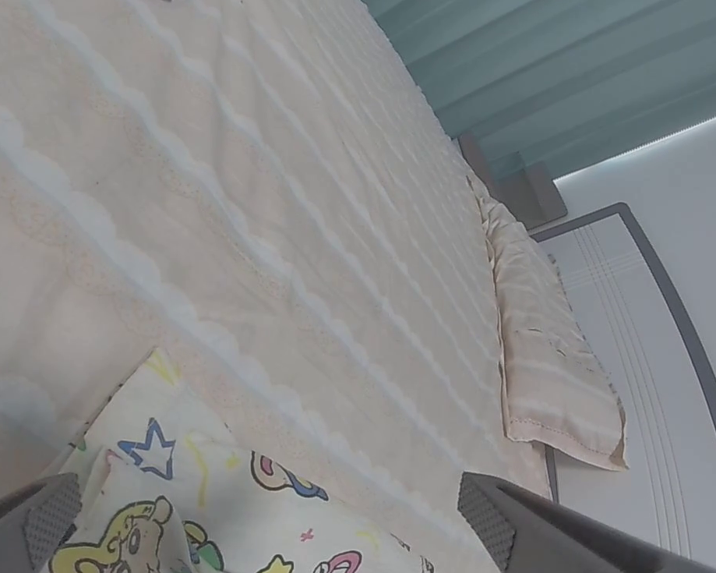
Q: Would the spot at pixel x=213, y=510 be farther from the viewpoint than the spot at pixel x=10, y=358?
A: Yes.
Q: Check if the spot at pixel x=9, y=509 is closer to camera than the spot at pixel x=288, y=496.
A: Yes.
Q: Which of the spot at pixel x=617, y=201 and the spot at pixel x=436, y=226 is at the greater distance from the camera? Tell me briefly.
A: My answer is the spot at pixel x=617, y=201.
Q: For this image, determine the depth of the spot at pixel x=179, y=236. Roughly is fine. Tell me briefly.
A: 19 centimetres.
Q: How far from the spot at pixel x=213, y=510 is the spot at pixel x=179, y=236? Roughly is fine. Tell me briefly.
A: Close to 13 centimetres.
